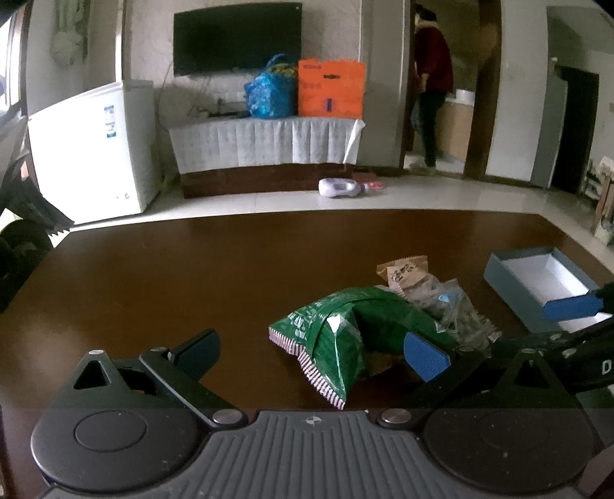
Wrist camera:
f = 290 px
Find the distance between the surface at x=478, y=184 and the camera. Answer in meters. The depth is 2.453 meters.
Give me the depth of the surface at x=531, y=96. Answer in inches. It's roughly 80.5 inches from the lens.
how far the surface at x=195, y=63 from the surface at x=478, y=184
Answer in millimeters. I get 2744 millimeters.
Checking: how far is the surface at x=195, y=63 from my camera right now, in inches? Roughly 62.1 inches.
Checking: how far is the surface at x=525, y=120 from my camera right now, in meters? About 2.202 meters.
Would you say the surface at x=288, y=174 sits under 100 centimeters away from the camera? no
